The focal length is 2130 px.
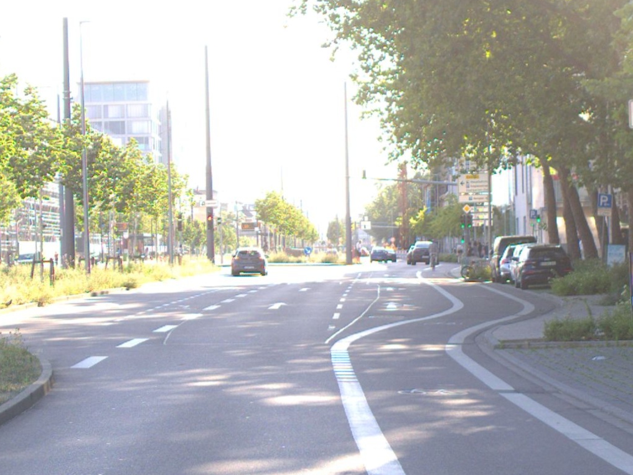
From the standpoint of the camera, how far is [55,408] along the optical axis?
2061 centimetres

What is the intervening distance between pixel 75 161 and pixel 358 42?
12.5 m

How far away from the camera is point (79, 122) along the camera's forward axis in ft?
239

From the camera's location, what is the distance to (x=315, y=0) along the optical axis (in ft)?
175

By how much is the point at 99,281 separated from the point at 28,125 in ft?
38.0

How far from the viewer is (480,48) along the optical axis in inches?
2043

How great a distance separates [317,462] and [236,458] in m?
0.67

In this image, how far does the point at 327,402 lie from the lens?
21731 millimetres

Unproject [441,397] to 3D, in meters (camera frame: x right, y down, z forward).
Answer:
(1.33, 1.69, 22.75)

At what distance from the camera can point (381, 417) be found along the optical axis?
1978cm

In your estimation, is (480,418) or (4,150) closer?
(480,418)

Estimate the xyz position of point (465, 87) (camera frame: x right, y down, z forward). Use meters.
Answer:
(3.73, -3.73, 53.69)

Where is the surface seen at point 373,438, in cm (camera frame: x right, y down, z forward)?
(47, 164, 1747)

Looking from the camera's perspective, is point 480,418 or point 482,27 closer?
point 480,418

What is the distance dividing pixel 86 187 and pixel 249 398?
2036 inches

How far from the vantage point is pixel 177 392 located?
23.0 metres

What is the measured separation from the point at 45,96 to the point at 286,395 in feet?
99.9

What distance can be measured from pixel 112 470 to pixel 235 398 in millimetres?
7313

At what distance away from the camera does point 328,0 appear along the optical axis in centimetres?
5306

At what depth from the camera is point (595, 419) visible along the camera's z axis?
19557 mm
